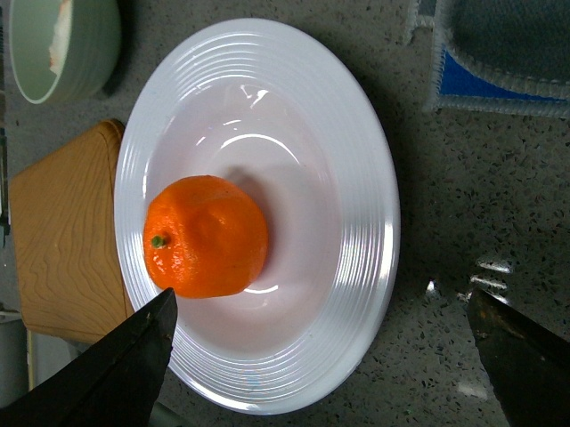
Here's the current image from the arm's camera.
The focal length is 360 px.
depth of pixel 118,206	27.0 centimetres
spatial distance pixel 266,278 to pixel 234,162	7.8 centimetres
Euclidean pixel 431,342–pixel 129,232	21.6 centimetres
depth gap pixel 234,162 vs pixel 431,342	6.4 centimetres
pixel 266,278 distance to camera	21.7 centimetres
